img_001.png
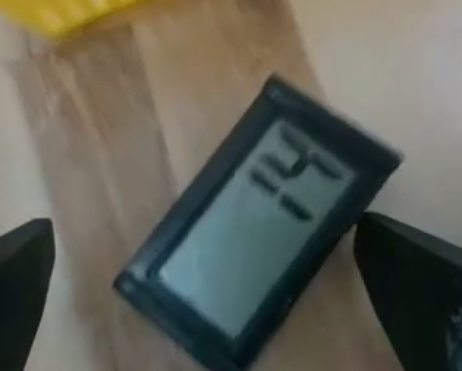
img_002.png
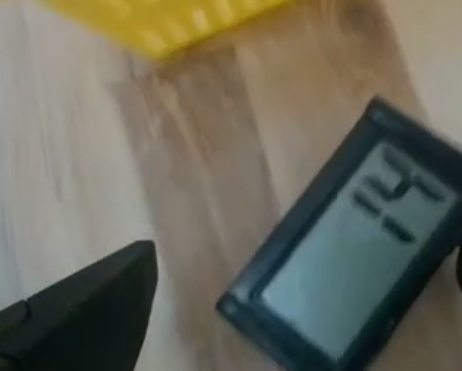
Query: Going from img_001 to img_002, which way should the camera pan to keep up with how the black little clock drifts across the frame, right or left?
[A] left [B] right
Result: [B]
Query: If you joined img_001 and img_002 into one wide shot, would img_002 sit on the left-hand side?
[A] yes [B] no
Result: [A]
